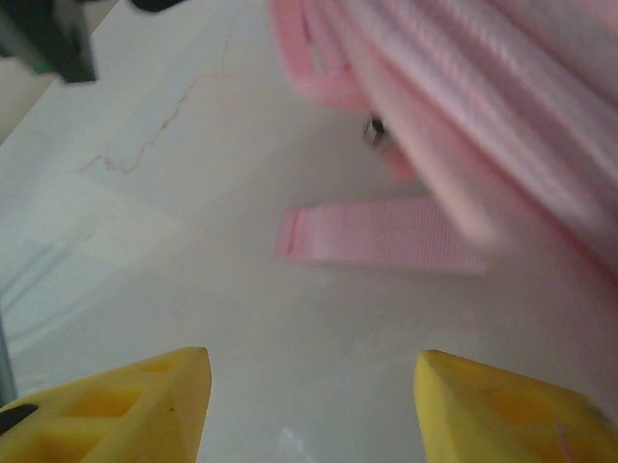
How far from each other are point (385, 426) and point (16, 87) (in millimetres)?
506

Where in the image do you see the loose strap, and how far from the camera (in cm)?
[386,236], 16.6 cm

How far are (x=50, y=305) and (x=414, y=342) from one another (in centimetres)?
25.4

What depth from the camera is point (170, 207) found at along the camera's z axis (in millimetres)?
242

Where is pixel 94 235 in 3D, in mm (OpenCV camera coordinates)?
(-152, 4, 270)

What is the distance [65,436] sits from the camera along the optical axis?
0.06 metres

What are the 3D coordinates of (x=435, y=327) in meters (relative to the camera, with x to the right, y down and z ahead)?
(0.051, 0.038, 0.147)

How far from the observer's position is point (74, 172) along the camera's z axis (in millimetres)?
312

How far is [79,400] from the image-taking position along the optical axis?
0.07 meters

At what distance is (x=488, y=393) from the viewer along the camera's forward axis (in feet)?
0.23

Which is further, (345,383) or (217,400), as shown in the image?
(217,400)

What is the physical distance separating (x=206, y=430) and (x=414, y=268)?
12.4cm

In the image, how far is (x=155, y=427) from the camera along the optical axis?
0.212 ft

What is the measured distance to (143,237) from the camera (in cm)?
24.5

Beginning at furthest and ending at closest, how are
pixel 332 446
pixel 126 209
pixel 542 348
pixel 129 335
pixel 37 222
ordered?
pixel 37 222 > pixel 126 209 > pixel 129 335 > pixel 332 446 > pixel 542 348

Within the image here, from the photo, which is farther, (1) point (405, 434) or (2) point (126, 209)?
(2) point (126, 209)

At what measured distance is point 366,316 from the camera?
0.16 metres

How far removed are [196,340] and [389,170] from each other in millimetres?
131
